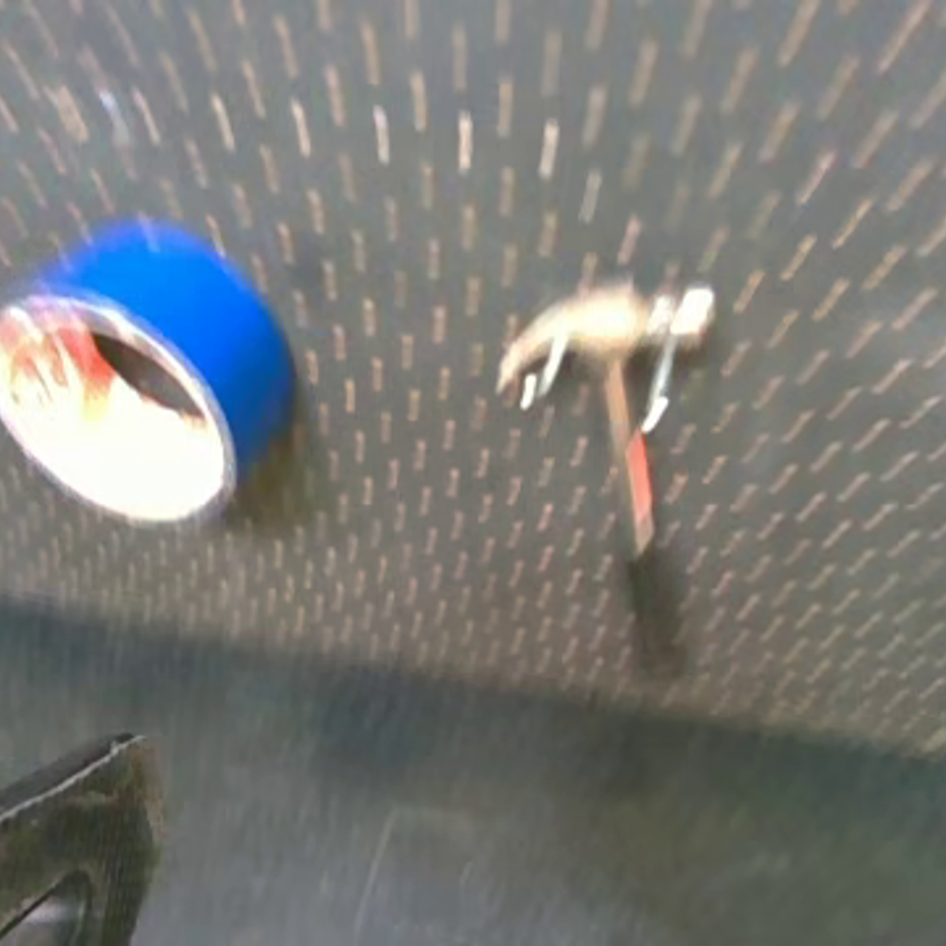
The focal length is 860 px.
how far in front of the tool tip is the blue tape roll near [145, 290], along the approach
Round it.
Something like 0.19 m.
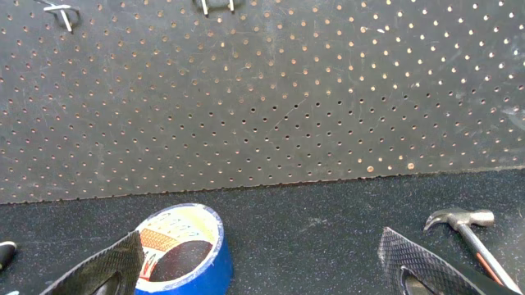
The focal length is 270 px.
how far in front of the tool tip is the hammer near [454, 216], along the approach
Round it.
Something like 0.13 m.
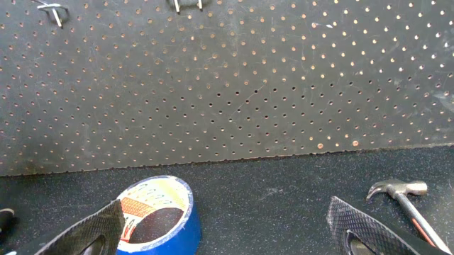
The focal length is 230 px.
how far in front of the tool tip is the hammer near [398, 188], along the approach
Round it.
Something like 0.13 m.
